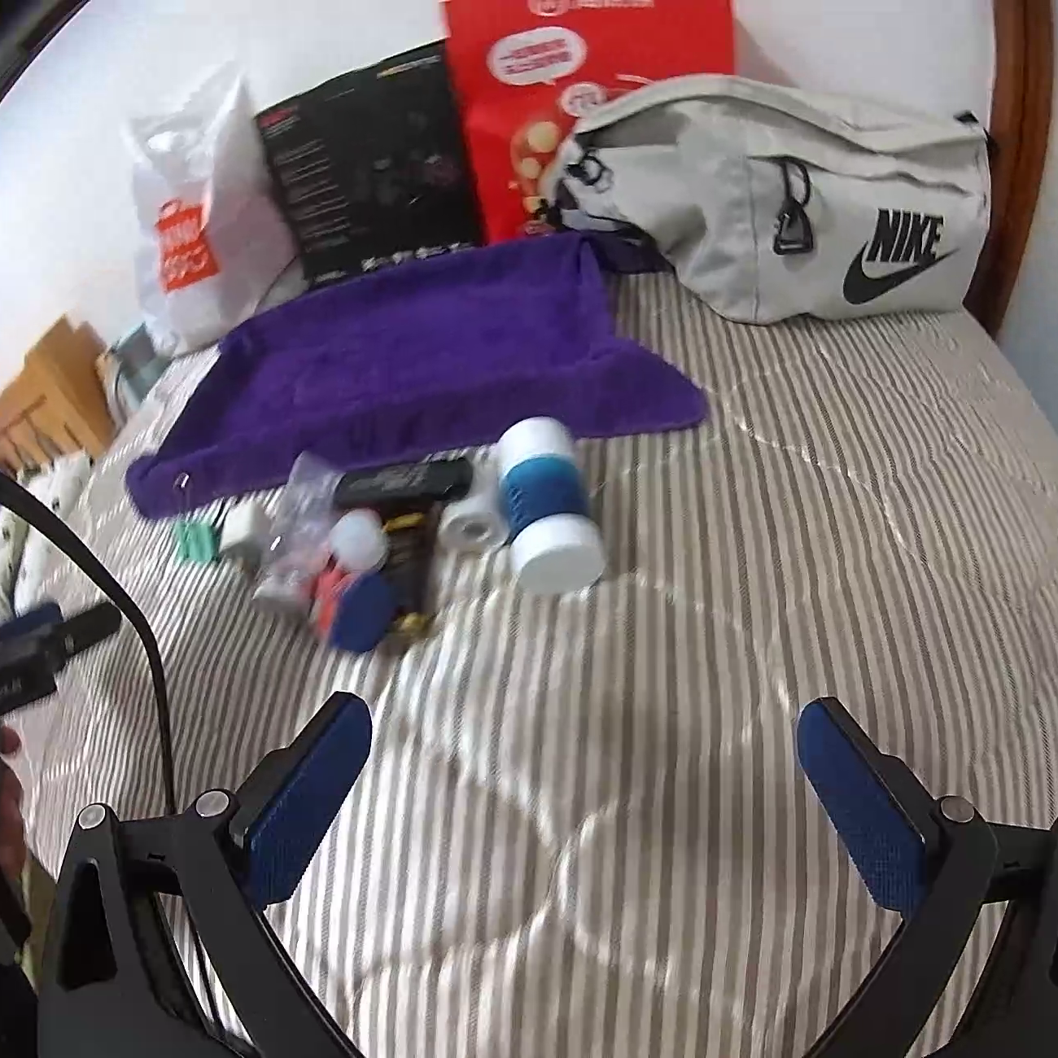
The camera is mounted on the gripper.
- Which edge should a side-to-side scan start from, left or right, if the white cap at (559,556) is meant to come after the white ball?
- Left
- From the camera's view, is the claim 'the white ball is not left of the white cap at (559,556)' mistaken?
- Yes
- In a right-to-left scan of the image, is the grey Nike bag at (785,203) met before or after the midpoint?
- Before
